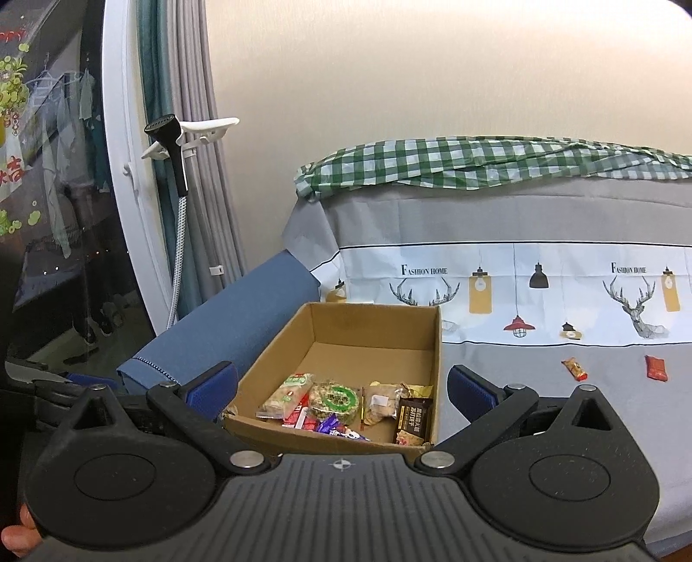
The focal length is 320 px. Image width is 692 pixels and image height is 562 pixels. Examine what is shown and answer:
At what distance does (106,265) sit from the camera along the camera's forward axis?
1270 millimetres

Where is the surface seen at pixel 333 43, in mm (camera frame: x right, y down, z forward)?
(-31, -851, 881)

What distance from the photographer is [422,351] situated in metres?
0.647

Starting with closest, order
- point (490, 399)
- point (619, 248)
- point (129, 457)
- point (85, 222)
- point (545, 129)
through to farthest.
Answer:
point (129, 457), point (490, 399), point (619, 248), point (545, 129), point (85, 222)

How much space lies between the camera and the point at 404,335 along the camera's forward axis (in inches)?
25.71

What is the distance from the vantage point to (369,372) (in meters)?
0.610

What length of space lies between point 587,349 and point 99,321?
212.4 cm

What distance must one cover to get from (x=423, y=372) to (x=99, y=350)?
200.2 centimetres

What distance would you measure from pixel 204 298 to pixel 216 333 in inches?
23.71

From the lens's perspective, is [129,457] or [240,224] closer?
[129,457]

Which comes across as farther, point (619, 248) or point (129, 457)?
point (619, 248)

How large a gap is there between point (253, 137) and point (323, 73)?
363 mm

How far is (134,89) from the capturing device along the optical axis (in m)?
0.863

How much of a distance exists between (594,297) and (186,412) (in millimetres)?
923

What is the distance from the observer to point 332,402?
1.599ft

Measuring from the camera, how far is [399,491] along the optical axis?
48mm

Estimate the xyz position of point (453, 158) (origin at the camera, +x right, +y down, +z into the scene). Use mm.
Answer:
(297, -352, 783)

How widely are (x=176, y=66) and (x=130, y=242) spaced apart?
0.702 metres

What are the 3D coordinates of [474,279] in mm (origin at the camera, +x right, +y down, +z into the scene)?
(351, -27, 818)

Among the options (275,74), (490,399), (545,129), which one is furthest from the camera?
(275,74)

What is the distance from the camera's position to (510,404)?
77 millimetres

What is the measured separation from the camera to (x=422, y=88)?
0.857 meters
